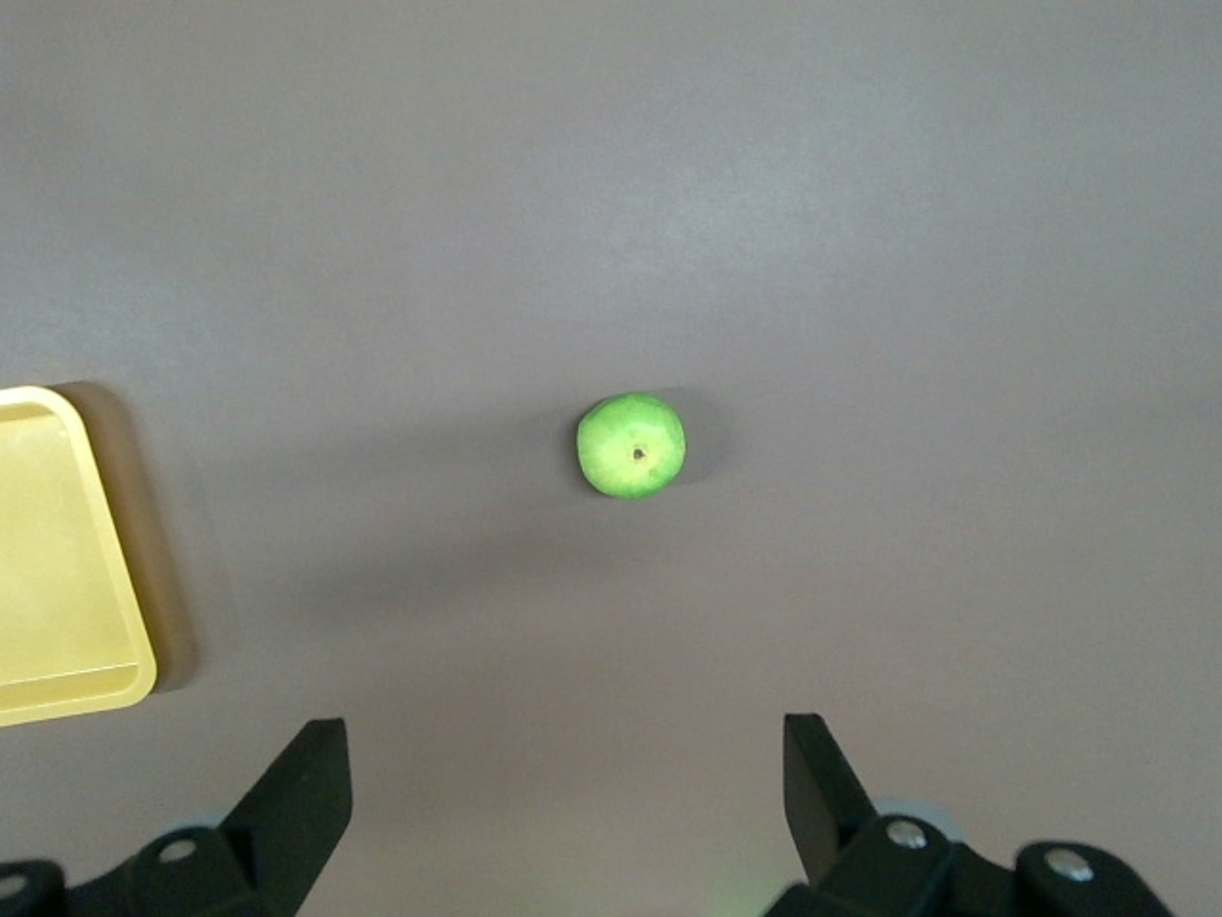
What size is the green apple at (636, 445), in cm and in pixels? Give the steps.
Actual span ~ 7.6 cm
Edge pixels: (577, 445), (684, 445)
Span in the image = 684 - 577 = 107 px
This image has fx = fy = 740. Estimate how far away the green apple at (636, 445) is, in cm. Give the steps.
Depth = focal length * actual span / span in the image = 740 * 7.6 / 107 = 52.6 cm
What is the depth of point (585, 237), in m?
0.545
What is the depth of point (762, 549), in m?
0.597
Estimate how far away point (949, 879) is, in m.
0.097
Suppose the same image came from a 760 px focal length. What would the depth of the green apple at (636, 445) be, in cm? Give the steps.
Depth = focal length * actual span / span in the image = 760 * 7.6 / 107 = 54.0 cm
